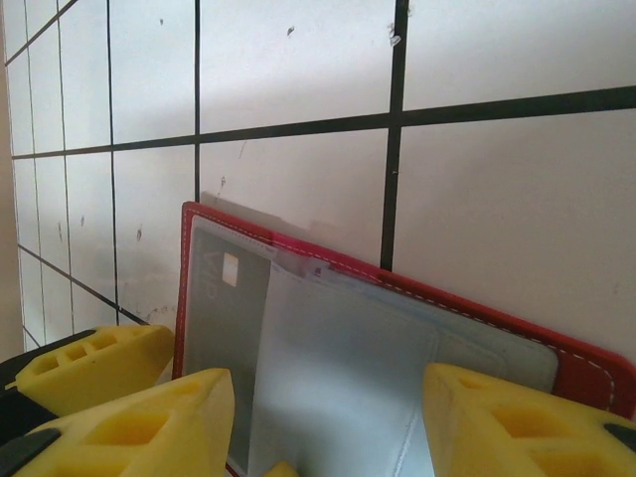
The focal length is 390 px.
<question>Distance of the surface at column 210, row 236 from the lens? Give it in cm.</question>
<answer>15.4cm</answer>
<question>For this image, is the camera closer to the surface at column 251, row 31 or not, when compared with the surface at column 586, row 401? Answer yes or no.</question>
<answer>No</answer>
<question>camera to the surface at column 426, row 360 distance pls
Give it in cm.</question>
<answer>9.5cm</answer>
<question>What's the distance to the surface at column 582, row 383 from the camera position? Give it in cm.</question>
<answer>7.6cm</answer>
<question>Estimate how far from the lens the surface at column 170, row 86 is. Give it in cm.</question>
<answer>18.3cm</answer>
